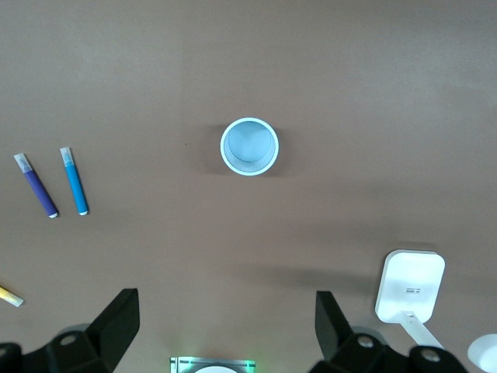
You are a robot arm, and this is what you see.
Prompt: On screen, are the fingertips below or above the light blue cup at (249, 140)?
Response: below

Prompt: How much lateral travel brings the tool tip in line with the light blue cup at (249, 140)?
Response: right: 0.5 inches

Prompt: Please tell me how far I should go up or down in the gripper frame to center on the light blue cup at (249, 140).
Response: up: 4.0 inches

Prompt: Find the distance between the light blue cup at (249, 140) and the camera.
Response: 21.8 inches

